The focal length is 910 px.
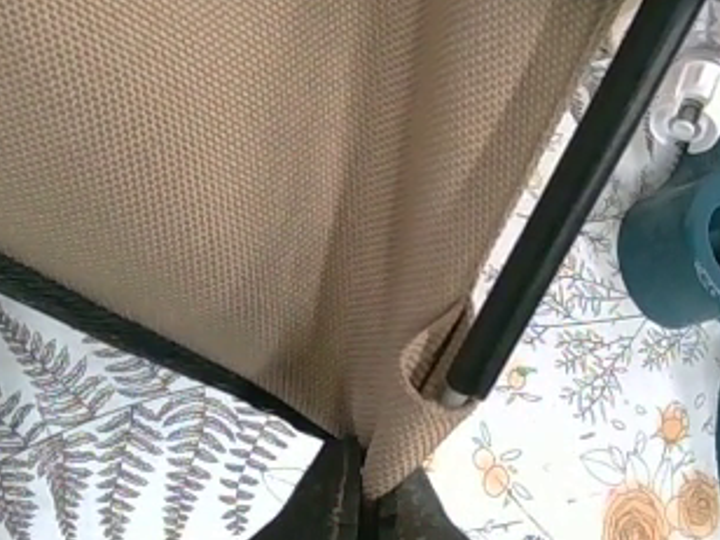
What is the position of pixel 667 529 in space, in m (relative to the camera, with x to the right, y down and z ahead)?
(0.134, 0.113, 0.384)

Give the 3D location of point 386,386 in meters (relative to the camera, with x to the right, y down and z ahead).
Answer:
(0.004, 0.016, 0.126)

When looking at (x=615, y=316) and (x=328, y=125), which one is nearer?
(x=328, y=125)

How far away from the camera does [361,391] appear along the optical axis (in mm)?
131

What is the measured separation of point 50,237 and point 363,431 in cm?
5.2

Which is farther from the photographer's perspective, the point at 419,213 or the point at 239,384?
the point at 239,384

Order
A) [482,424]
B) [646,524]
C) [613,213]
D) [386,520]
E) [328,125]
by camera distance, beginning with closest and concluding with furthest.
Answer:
[386,520]
[328,125]
[482,424]
[646,524]
[613,213]

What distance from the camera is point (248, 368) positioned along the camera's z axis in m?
0.144

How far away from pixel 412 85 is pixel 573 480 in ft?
0.921

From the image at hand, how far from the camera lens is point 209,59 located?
0.395 feet

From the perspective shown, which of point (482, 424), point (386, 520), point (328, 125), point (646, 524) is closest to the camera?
point (386, 520)

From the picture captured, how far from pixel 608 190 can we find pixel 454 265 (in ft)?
1.019

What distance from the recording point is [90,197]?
0.126m

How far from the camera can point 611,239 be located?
405 mm

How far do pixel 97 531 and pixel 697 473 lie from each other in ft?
0.877

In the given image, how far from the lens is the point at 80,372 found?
0.276 metres

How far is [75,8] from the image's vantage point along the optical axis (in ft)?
0.371

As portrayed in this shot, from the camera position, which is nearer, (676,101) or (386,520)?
(386,520)

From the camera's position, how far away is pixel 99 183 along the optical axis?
0.408 feet

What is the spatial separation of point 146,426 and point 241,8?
0.189 meters

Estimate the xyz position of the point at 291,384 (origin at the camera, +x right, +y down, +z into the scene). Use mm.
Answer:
(-11, 18, 145)

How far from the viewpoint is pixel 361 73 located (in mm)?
123
